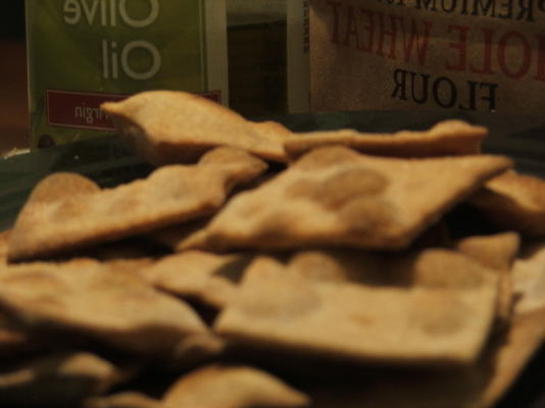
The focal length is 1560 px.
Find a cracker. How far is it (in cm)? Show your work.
Location: (350, 202)
Edge pixels: (206, 230), (509, 165)
Span in the image = √((509 − 206)² + (230 − 165)²) = 310 px
Physical span ≈ 5.3 cm
Depth = focal length × physical span ÷ span in the image = 1560 × 5.3 ÷ 310 = 26.7 cm
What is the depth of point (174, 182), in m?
0.292
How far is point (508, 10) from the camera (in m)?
0.386
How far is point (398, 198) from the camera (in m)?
0.264
